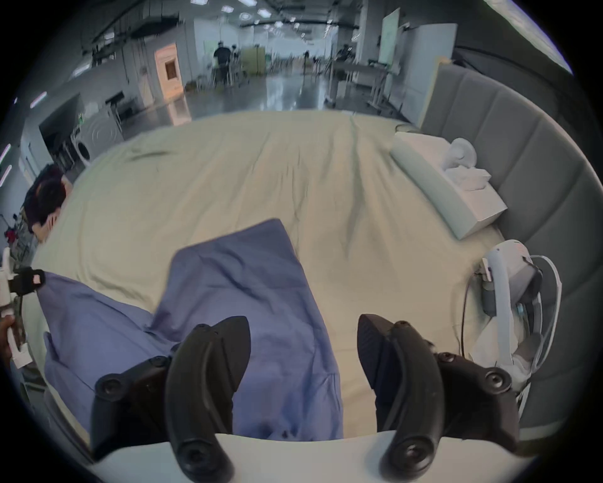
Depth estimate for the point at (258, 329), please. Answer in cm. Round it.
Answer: 18 centimeters
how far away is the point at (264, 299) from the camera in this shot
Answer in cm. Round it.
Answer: 20 centimeters
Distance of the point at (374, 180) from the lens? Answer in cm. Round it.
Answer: 33 centimeters
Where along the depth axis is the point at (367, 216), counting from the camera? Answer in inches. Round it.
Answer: 11 inches
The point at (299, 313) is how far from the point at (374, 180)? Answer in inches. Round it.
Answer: 11 inches
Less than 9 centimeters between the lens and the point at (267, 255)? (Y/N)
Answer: N
